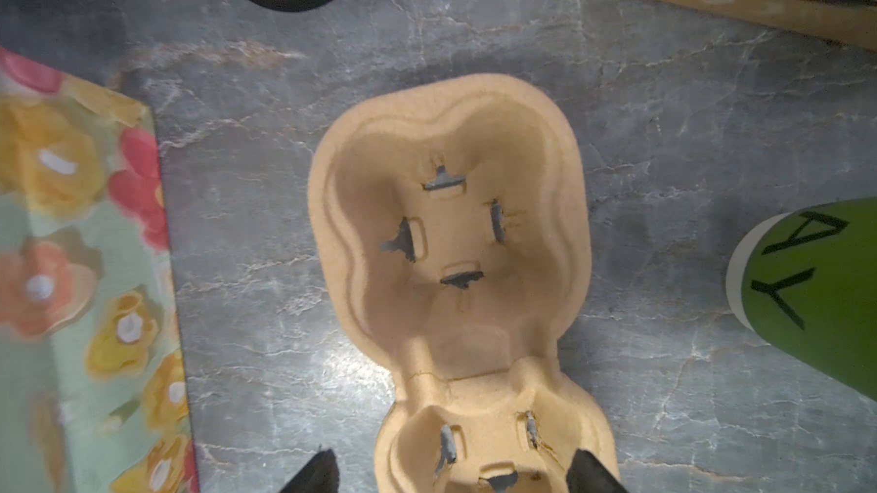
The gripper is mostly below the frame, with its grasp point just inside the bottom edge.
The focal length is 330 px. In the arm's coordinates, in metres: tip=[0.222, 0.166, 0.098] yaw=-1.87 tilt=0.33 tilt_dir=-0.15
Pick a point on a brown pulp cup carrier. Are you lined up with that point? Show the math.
Brown pulp cup carrier: pixel (446, 182)
Going straight down, the gripper lands at: (454, 395)
Offset right in the picture ≈ -0.006 m
Offset up in the picture ≈ 0.088 m
Picture right, in the arm's axes = (cos(yaw), sin(yaw)) = (cos(-1.87), sin(-1.87)) = (-0.295, -0.956)
Picture up, in the arm's axes = (-sin(yaw), cos(yaw)) = (0.956, -0.295)
Move = offset right × picture right + offset up × picture up = -0.006 × (-0.295, -0.956) + 0.088 × (0.956, -0.295) = (0.086, -0.020) m
New position = tip + move = (0.222, 0.166) + (0.086, -0.020) = (0.308, 0.146) m
Distance to move = √(0.086² + (-0.020)²) = 0.088 m
Lined up (within 0.02 m)? 0.088 ≥ 0.02, so no
